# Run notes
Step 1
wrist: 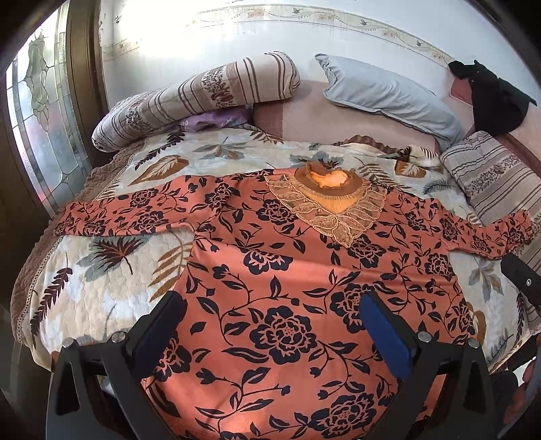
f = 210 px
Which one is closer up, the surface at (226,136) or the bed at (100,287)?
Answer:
bed at (100,287)
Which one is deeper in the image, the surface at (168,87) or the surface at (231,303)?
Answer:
surface at (168,87)
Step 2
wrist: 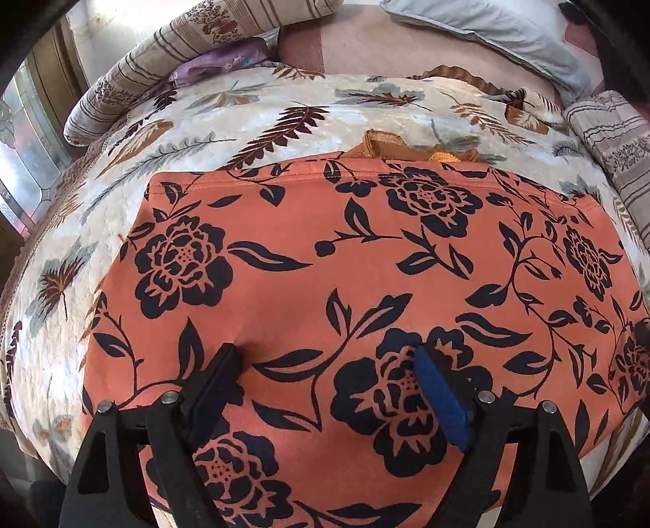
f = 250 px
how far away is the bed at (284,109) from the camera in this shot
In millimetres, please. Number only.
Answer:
282
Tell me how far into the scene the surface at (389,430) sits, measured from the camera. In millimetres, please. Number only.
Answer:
87
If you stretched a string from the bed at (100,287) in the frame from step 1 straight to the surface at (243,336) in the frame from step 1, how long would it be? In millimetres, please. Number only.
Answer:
248
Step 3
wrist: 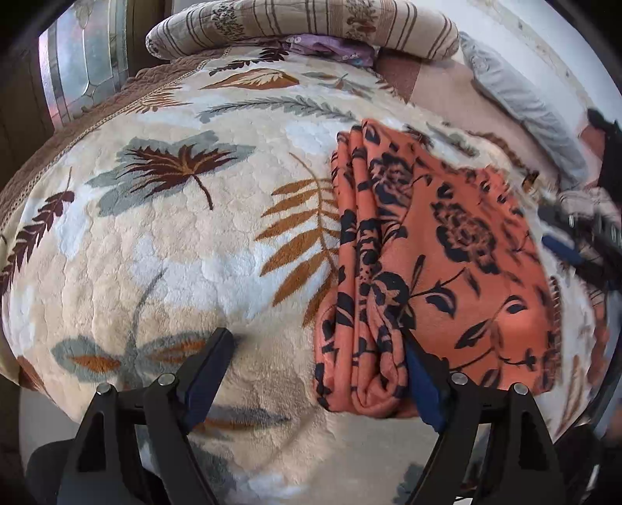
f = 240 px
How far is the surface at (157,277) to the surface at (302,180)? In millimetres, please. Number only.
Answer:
139
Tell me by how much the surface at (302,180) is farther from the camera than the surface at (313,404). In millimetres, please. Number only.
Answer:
85
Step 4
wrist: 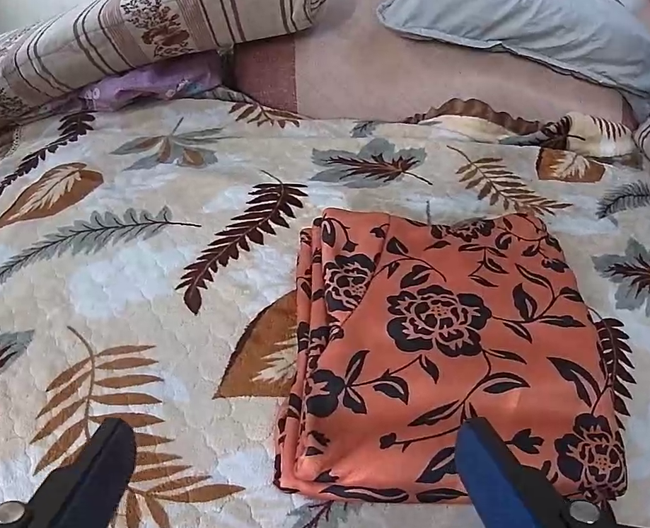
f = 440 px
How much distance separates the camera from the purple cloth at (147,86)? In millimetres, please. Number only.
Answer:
605
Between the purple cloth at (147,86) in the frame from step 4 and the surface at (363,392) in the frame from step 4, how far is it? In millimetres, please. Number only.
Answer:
584
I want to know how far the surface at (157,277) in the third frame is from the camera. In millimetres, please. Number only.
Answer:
124
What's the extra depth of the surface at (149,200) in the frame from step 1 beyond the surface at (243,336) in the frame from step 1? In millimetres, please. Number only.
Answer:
171
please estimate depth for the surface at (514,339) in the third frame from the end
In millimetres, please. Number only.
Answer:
96
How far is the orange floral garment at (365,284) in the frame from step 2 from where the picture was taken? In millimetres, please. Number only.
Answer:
122
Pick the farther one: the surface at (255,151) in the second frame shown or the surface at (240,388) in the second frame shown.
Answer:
surface at (255,151) in the second frame shown
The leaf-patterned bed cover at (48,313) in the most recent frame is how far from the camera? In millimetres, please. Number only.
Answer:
331
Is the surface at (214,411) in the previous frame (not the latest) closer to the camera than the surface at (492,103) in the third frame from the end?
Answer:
yes
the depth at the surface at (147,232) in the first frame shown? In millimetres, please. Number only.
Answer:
313
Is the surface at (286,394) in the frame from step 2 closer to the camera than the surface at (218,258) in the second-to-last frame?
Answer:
yes
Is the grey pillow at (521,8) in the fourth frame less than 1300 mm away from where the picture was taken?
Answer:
yes
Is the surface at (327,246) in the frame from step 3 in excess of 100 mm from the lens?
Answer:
yes
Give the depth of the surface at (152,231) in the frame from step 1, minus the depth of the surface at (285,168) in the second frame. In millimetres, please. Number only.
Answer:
135
